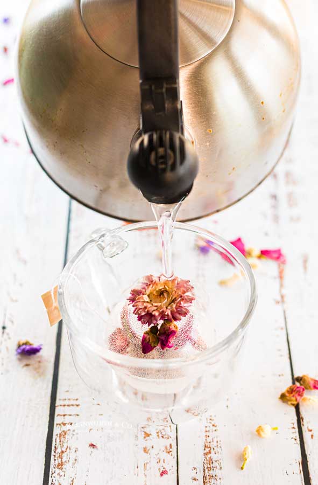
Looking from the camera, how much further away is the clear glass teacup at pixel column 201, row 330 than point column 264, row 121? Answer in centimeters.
~7.8 cm
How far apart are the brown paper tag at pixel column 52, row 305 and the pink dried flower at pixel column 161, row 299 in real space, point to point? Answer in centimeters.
~6.0 cm
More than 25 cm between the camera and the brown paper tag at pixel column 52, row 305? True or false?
true
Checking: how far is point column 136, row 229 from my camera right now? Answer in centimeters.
~51.1 cm
